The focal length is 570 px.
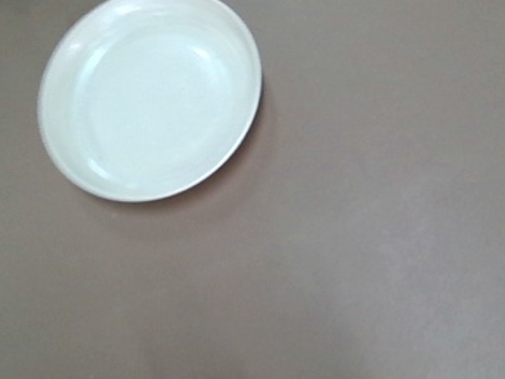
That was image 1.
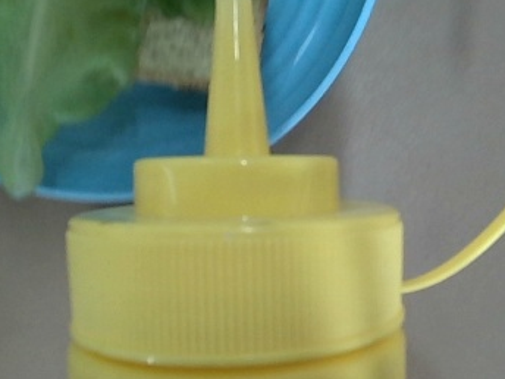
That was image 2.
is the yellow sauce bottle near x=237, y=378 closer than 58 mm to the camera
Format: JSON {"answer": false}
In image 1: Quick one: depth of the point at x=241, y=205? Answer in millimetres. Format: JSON {"answer_mm": 476}
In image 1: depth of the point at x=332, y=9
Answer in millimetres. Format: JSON {"answer_mm": 510}
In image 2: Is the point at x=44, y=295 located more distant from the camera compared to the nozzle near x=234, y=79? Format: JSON {"answer": true}
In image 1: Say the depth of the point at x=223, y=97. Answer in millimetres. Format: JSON {"answer_mm": 500}
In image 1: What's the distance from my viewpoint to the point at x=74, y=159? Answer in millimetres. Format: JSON {"answer_mm": 508}
